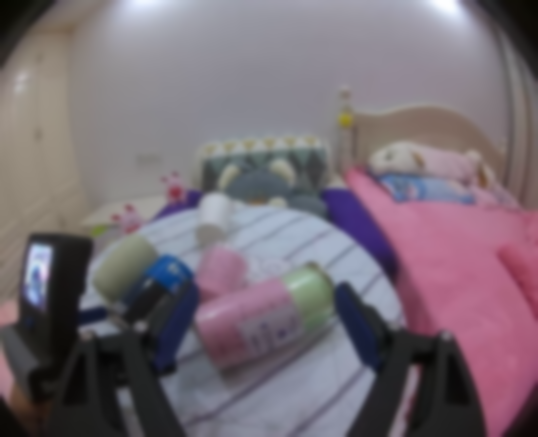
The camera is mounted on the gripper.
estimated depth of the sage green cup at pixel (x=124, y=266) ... 229 millimetres.
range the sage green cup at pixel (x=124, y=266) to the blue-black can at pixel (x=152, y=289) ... 77 millimetres.
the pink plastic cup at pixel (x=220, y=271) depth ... 221 millimetres.
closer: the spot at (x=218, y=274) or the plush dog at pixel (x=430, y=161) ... The spot at (x=218, y=274).
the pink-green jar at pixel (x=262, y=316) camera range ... 156 millimetres.
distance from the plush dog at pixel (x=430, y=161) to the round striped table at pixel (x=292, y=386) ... 1210 millimetres.
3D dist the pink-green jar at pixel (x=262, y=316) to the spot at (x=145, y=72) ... 1500 millimetres.
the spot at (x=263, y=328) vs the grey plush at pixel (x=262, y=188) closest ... The spot at (x=263, y=328).
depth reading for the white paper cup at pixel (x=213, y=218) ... 334 millimetres.
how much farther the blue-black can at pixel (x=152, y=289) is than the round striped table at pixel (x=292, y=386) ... 48 millimetres.
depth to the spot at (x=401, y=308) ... 210 millimetres.
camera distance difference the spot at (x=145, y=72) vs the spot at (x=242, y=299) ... 699 millimetres.
